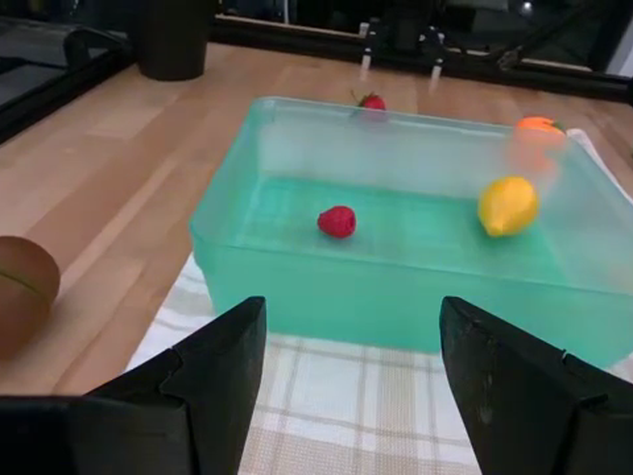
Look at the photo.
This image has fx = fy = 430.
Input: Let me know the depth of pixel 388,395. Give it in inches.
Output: 8.7 in
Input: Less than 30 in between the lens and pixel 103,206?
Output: yes
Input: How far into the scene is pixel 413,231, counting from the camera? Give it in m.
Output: 0.334 m
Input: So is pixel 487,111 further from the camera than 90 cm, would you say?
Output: no
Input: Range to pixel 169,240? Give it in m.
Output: 0.301 m
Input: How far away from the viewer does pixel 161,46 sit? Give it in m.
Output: 0.505 m
